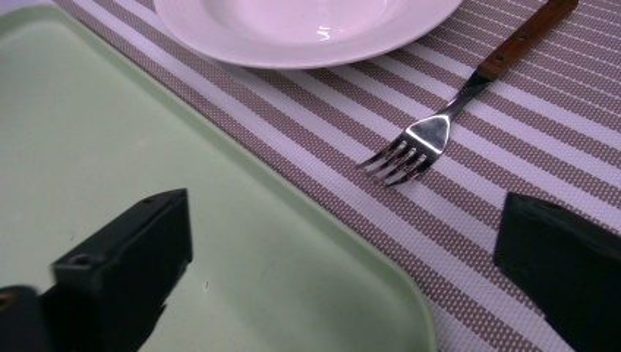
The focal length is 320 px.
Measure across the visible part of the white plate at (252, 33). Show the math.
Physical span ≈ 14.1 cm
Opposite edges: (173, 34), (424, 34)
Span in pixels = 424 - 173 = 251 px
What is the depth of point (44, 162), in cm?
19.2
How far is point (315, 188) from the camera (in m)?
0.17
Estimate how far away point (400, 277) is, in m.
0.13
